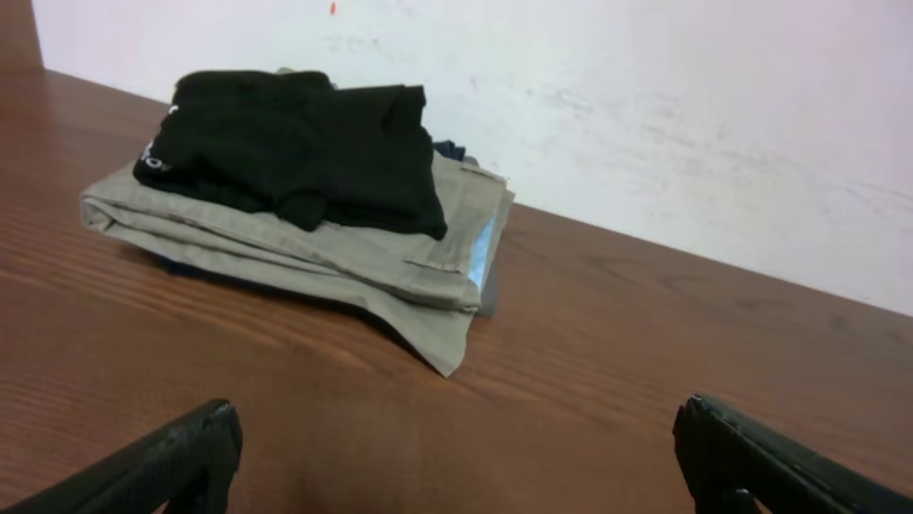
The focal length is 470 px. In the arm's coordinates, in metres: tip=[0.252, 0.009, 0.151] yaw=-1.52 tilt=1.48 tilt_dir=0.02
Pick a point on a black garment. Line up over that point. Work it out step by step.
Black garment: pixel (277, 143)
Going straight down, the gripper lands: below the image
Offset right in the image ≈ -0.117 m
Offset up in the image ≈ 0.260 m
Image right, in the arm's axes = (cos(yaw), sin(yaw)) = (cos(-1.52), sin(-1.52)) = (0.051, -0.999)
Image up, in the arm's axes = (-sin(yaw), cos(yaw)) = (0.999, 0.051)
Move = offset right × image right + offset up × image up = -0.117 × (0.051, -0.999) + 0.260 × (0.999, 0.051) = (0.254, 0.130) m
Goal = tip + move = (0.252, 0.009) + (0.254, 0.130) = (0.506, 0.139) m
Length of the move = √(0.254² + 0.130²) = 0.285 m
Already lined up (within 0.02 m)? 0.285 ≥ 0.02, so no
